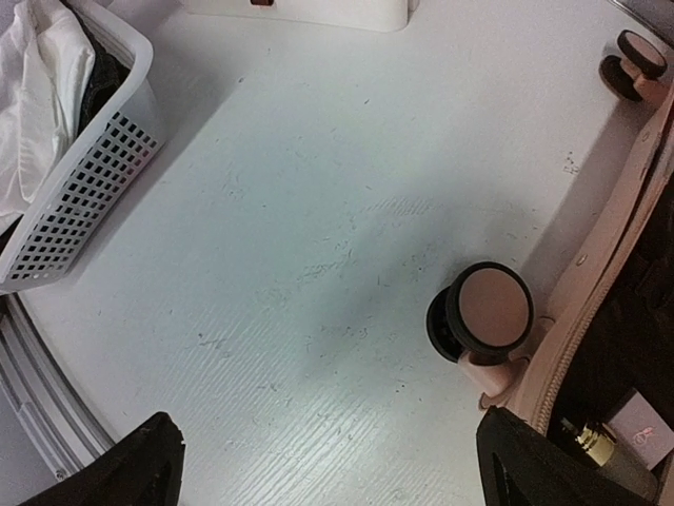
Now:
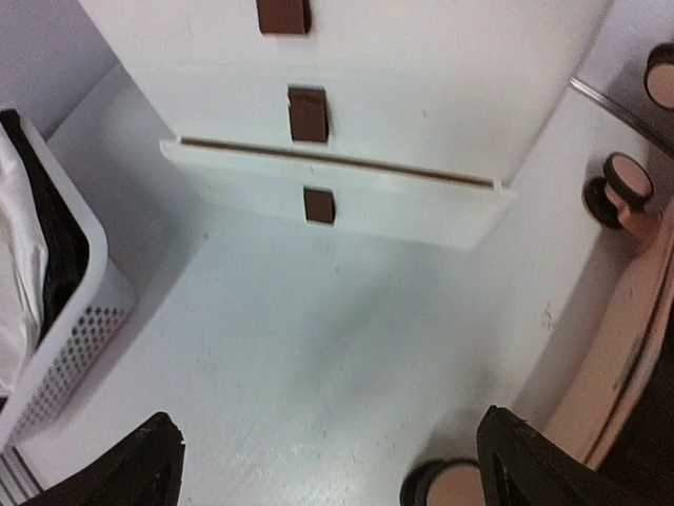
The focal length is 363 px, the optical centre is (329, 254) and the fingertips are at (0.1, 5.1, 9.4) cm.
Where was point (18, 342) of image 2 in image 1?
[46, 158]
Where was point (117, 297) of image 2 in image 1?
[151, 123]
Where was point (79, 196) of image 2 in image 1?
[127, 23]
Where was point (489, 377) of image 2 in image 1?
[513, 208]
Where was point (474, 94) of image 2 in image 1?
out of view
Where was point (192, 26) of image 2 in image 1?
out of view
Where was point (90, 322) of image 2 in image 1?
[122, 138]
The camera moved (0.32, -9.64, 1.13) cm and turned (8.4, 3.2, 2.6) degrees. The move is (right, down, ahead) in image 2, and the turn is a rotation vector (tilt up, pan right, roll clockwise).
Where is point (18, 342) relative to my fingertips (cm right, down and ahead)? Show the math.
Same point in image 1: (46, 158)
Lens distortion: too large to triangulate
Depth by eye: about 18.9 cm
Right of the camera: about -22.5 cm
Down from the camera: about 6.3 cm
Offset = (right, down, depth) - fingertips = (-22.5, 6.3, 18.9) - (0.1, 5.1, 9.4) = (-22.6, 1.2, 9.5) cm
Between the fingers? no
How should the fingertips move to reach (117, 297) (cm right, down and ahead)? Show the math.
Same point in image 1: (151, 123)
Lens distortion: too large to triangulate
Depth by eye: about 25.4 cm
Right of the camera: about -16.9 cm
Down from the camera: about 3.5 cm
Offset = (right, down, depth) - fingertips = (-16.9, 3.5, 25.4) - (0.1, 5.1, 9.4) = (-17.0, -1.6, 16.0) cm
Between the fingers? no
